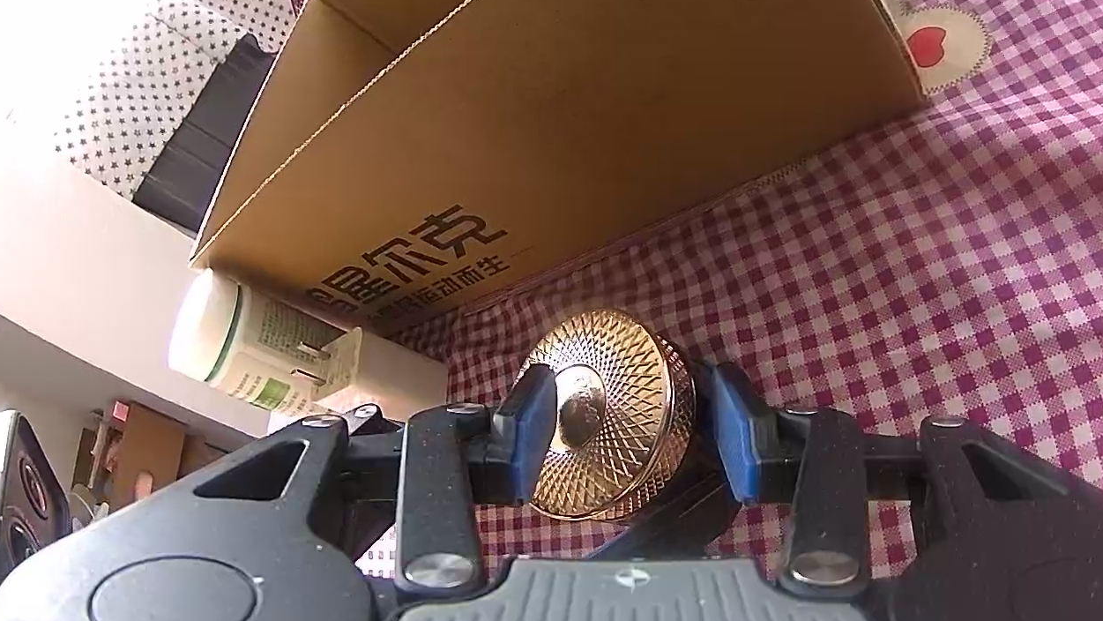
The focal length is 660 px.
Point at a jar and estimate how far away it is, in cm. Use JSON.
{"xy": [613, 407], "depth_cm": 13.3}
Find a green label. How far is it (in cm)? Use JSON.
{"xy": [272, 392], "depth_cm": 25.0}
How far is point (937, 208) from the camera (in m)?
0.163
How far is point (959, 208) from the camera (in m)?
0.159
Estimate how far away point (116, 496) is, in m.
0.741
